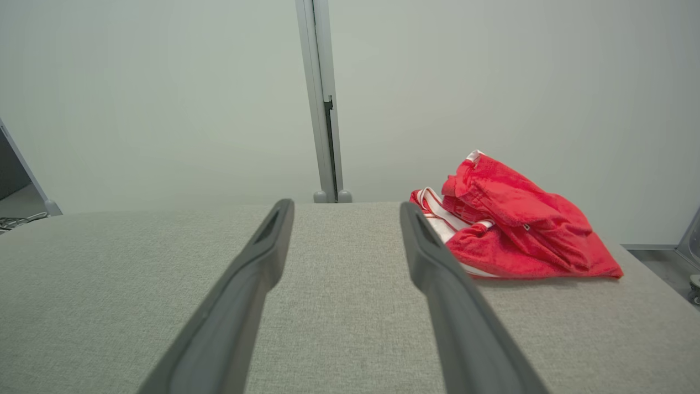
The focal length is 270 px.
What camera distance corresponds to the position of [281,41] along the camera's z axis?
59.6 centimetres

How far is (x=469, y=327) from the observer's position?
0.061 meters

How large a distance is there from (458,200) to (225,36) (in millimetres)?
618

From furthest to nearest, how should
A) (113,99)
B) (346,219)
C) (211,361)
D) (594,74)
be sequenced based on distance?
(113,99)
(594,74)
(346,219)
(211,361)

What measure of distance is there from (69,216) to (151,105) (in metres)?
0.327

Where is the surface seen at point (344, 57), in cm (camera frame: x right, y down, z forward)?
(-1.3, -31.6, 60.1)

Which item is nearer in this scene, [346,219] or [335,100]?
[346,219]

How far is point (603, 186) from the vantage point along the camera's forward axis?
0.680m

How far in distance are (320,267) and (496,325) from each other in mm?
274

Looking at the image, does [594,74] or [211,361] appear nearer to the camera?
[211,361]

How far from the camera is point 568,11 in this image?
516 mm

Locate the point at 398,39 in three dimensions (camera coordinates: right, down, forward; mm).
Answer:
(105, -341, 574)

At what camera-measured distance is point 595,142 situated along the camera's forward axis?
63.0cm

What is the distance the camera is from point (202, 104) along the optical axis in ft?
2.233

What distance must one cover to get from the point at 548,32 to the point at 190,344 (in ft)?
2.474

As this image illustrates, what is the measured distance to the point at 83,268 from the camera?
1.141 feet

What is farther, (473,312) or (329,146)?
(329,146)

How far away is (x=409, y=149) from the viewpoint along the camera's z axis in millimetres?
689

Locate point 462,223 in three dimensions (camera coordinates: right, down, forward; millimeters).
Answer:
(140, 32, 334)

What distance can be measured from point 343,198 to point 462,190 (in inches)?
19.57

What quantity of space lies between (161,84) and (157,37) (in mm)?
109

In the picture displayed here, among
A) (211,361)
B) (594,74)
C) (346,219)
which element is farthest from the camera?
(594,74)

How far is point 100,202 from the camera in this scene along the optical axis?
87.3 cm
